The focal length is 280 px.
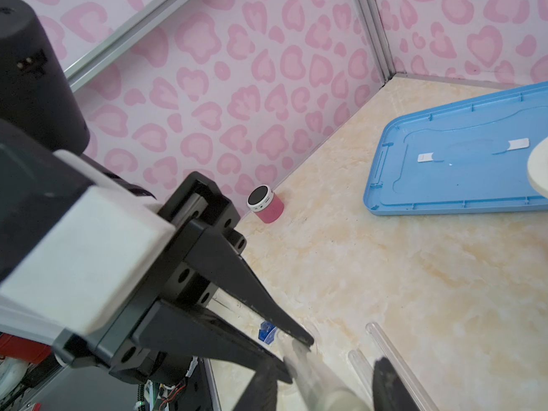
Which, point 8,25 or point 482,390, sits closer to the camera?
point 8,25

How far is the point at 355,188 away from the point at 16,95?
19.23 inches

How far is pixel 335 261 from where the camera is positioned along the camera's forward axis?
465mm

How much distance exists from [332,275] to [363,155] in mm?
271

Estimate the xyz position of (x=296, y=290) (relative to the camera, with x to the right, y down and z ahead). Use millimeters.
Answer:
(42, 137, 479)

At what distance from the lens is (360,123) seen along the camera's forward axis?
67.5cm

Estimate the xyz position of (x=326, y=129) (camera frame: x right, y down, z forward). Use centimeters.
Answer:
(15.7, -20.4, 79.9)

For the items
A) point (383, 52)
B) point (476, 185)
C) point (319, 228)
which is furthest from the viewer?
point (383, 52)

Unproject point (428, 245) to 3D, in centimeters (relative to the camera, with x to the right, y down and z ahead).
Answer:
(22.7, 5.5, 37.7)

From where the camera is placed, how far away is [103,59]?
570 mm

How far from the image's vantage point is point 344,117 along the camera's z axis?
0.80 meters

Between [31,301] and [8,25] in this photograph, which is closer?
[31,301]

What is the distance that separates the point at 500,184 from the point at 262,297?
1.302ft

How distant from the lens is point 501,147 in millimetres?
389

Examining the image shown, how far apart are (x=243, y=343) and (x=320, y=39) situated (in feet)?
2.38

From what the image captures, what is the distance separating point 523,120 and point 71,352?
583 mm

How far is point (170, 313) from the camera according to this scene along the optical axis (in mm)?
141

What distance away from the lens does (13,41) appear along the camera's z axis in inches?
5.28

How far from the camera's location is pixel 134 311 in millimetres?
141

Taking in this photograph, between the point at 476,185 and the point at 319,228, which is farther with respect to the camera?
the point at 319,228

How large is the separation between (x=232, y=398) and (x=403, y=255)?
324mm

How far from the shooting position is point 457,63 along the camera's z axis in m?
0.56

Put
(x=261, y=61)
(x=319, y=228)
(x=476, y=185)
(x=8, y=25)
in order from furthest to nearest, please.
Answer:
1. (x=261, y=61)
2. (x=319, y=228)
3. (x=476, y=185)
4. (x=8, y=25)
